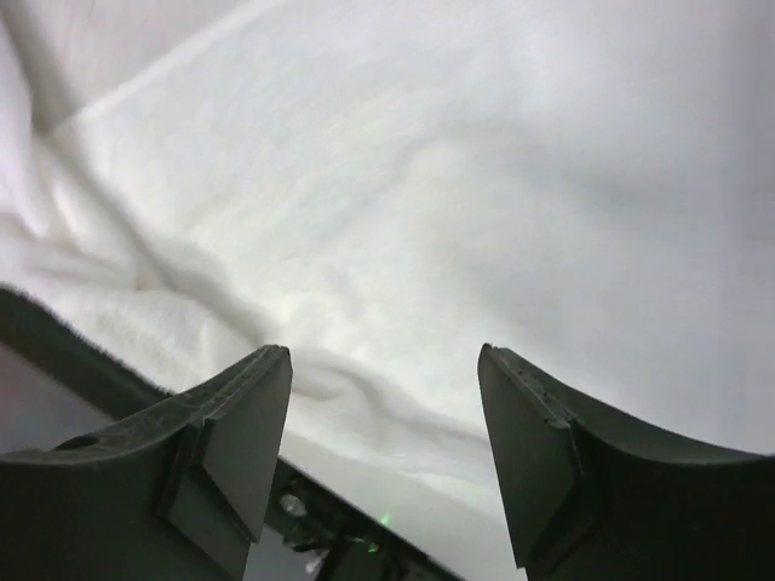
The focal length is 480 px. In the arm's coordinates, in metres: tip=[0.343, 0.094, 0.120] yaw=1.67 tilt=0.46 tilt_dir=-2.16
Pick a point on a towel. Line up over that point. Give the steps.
Towel: at (400, 182)
Going straight down, the gripper lands at: (460, 208)
Gap right in the picture ≈ -0.032 m
Gap up in the picture ≈ 0.009 m
Picture right, in the arm's axes = (cos(yaw), sin(yaw)) = (cos(1.67), sin(1.67)) = (-0.099, 0.995)
Picture up, in the arm's axes = (-sin(yaw), cos(yaw)) = (-0.995, -0.099)
Move = gap right × picture right + gap up × picture up = -0.032 × (-0.099, 0.995) + 0.009 × (-0.995, -0.099) = (-0.006, -0.033) m
Target = tip + move = (0.343, 0.094) + (-0.006, -0.033) = (0.337, 0.061) m
Distance to move = √((-0.006)² + (-0.033)²) = 0.034 m
Already lined up (within 0.02 m)? 0.034 ≥ 0.02, so no
